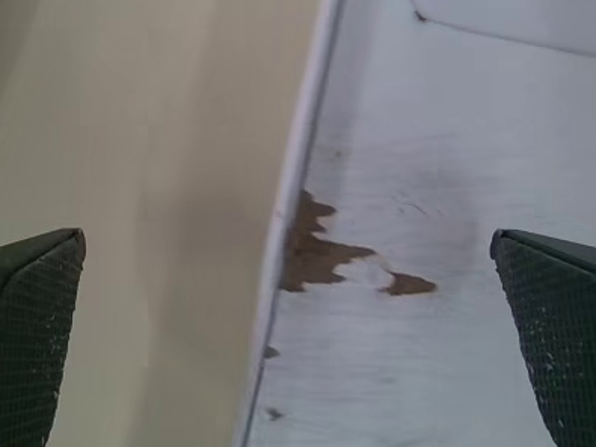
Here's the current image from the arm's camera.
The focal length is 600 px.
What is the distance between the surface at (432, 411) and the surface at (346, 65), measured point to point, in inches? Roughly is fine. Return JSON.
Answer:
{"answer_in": 3}
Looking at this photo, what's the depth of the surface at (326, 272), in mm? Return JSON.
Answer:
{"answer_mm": 121}
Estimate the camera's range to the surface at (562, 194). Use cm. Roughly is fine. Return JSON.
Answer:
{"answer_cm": 12}
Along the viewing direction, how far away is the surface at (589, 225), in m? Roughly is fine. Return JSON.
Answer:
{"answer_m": 0.12}
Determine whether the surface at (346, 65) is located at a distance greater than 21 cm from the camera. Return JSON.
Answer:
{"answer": false}
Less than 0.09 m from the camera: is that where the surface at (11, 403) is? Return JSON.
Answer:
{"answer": true}
